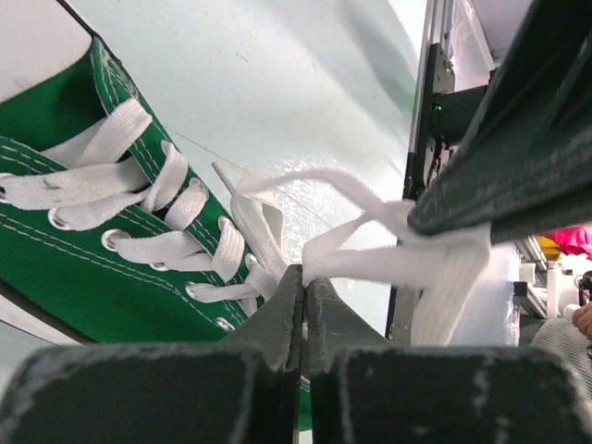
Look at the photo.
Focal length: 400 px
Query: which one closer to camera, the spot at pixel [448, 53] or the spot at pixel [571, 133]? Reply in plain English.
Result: The spot at pixel [571, 133].
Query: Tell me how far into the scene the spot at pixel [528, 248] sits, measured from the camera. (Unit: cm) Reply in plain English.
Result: Close to 85.1 cm.
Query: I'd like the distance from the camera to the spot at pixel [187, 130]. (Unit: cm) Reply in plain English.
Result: About 21.4 cm from the camera.
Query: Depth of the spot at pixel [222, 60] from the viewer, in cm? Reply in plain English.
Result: Looks like 23.6 cm.
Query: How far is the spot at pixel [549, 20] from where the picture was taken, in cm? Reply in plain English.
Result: Approximately 10.0 cm.
